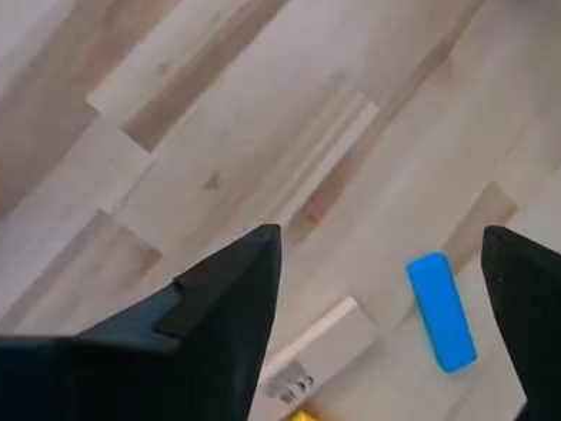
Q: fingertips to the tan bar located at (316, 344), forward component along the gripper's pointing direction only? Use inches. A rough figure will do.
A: 5 in.
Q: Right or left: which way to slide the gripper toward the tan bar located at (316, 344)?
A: Left.
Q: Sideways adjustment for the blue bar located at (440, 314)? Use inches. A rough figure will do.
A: Right 2 in.
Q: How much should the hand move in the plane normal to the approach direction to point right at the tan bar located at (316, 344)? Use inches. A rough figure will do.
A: Left 1 in / down 6 in.
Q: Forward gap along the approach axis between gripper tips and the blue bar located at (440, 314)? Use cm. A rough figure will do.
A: 16 cm.
